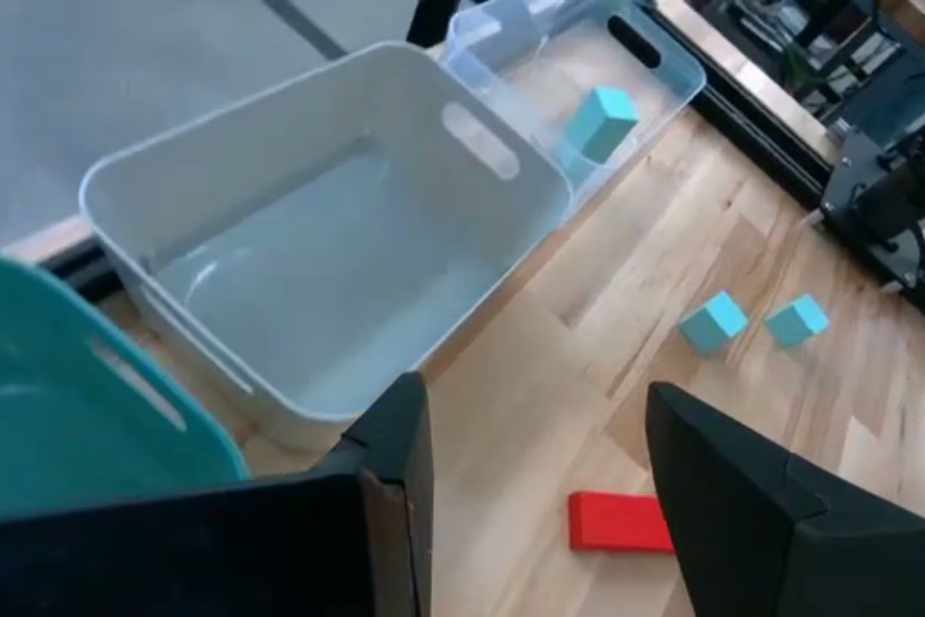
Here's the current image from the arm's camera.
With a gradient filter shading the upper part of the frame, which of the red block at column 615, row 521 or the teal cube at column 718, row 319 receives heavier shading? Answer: The teal cube
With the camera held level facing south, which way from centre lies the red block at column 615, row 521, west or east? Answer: West
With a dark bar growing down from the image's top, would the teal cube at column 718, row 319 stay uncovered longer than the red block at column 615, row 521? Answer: No
